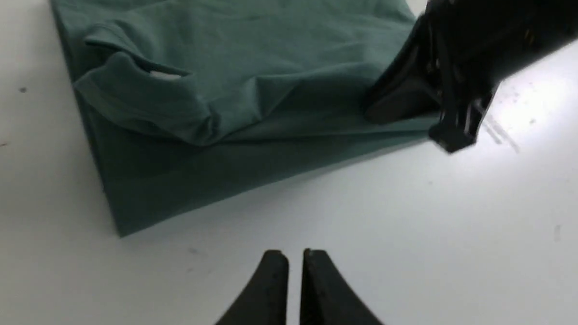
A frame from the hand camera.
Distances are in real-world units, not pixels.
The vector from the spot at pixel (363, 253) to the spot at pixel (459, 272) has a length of 8.9 centimeters.
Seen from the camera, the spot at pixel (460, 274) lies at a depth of 37.1 centimeters.
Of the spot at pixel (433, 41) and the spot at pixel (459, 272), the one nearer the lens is the spot at pixel (433, 41).
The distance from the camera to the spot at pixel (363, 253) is 35.3 centimeters.
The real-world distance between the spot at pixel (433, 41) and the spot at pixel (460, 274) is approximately 20.5 centimeters.
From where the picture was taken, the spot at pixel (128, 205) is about 30.9 centimeters away.
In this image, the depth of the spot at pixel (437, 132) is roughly 25.9 centimeters.
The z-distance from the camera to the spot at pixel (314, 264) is 10.4 centimeters.
